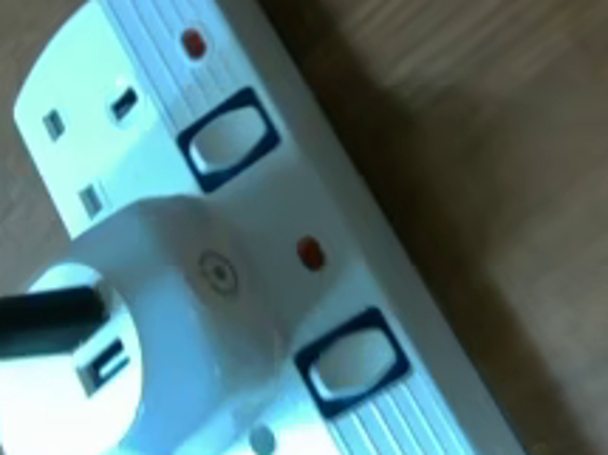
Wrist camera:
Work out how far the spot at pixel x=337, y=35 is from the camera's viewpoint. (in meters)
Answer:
0.203
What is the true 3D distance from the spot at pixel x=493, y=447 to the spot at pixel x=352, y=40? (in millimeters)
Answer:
91
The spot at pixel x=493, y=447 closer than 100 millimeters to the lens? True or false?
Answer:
False.
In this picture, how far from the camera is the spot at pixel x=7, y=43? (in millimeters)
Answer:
272
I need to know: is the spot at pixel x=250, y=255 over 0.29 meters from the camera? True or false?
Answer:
False.
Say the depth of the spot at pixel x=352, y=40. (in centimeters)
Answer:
20.1
